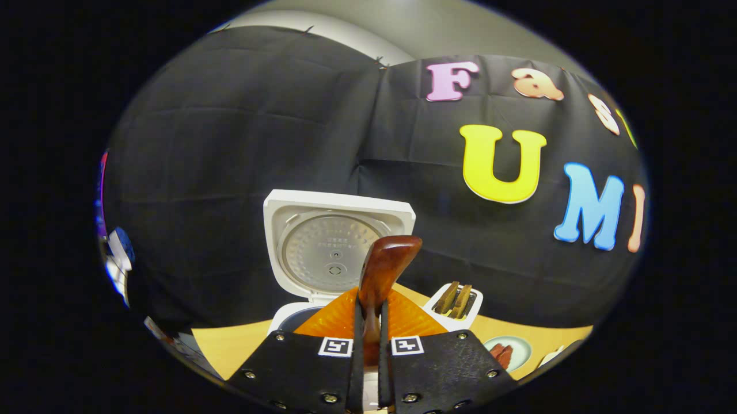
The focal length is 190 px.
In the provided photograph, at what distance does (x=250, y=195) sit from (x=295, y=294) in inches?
23.96

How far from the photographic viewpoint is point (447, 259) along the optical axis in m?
0.657

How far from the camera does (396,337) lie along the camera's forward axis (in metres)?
0.065

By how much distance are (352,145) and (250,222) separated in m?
0.665

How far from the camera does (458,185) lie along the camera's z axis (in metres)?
0.638

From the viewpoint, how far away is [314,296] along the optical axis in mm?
305

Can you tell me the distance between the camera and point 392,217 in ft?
0.909

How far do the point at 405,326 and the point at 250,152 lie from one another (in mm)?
825

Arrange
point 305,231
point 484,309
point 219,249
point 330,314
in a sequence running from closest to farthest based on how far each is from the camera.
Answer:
point 330,314, point 305,231, point 484,309, point 219,249

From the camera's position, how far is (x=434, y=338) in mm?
61

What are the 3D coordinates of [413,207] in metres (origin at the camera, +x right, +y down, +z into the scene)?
(0.184, -0.008, 0.754)

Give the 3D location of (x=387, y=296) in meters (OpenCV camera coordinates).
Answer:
(0.013, 0.068, 0.115)

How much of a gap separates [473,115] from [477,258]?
0.645 meters

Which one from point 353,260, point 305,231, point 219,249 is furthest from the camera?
point 219,249

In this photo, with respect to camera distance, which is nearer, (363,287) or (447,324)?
(363,287)

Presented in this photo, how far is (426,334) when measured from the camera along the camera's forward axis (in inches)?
2.75

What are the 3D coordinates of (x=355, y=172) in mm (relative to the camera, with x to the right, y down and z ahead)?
(-70, -220, 952)

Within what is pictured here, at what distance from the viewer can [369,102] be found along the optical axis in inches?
35.23

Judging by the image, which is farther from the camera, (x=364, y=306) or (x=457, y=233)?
(x=457, y=233)

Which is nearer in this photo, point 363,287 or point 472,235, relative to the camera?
point 363,287

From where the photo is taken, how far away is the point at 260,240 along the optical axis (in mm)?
781

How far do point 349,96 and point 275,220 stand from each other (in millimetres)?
913

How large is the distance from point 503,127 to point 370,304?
0.781 m
